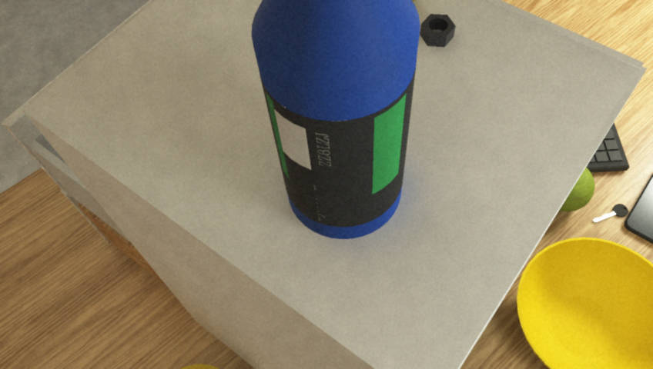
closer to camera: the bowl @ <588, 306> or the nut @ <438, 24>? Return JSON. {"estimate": "nut"}
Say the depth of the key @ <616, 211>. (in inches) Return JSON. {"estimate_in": 31.9}
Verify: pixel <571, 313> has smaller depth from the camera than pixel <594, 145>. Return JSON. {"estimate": false}
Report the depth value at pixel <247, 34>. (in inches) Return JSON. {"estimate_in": 15.7}
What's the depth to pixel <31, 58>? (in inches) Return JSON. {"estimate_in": 88.4}
